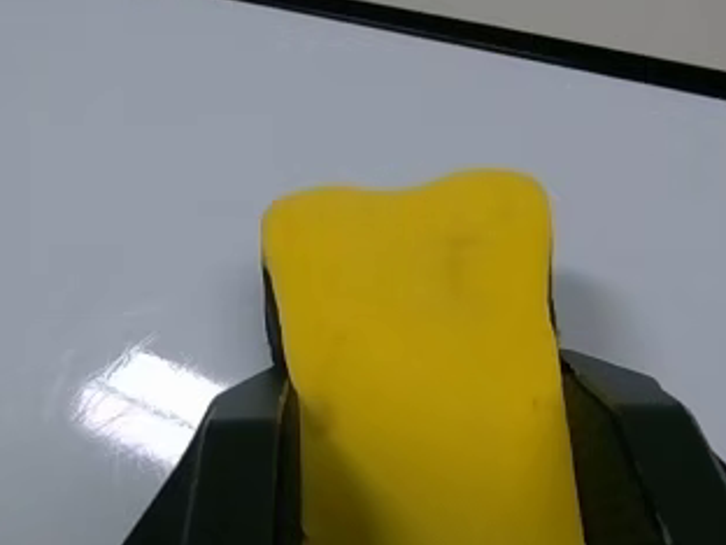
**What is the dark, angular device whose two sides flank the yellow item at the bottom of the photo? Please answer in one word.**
Gripper

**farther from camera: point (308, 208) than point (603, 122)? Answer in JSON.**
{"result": false}

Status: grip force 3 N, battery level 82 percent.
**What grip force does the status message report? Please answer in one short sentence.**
The reported grip force is 3 N.

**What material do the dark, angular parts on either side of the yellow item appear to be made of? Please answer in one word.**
Plastic

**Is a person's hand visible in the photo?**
No, none is visible.

